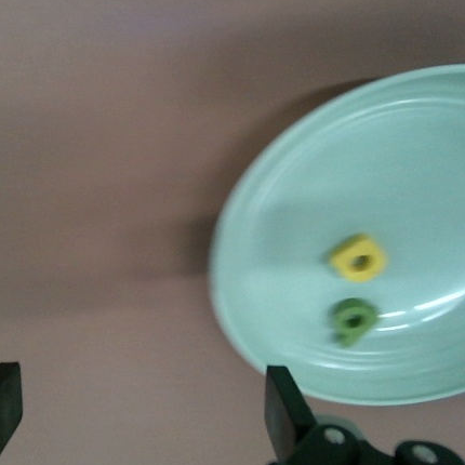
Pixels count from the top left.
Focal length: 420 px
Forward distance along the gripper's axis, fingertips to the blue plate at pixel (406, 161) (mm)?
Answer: approximately 51 mm
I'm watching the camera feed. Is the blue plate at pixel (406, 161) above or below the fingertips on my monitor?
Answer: above
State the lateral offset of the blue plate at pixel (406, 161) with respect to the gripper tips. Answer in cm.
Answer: 12.6 cm right
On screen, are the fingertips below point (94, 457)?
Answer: no
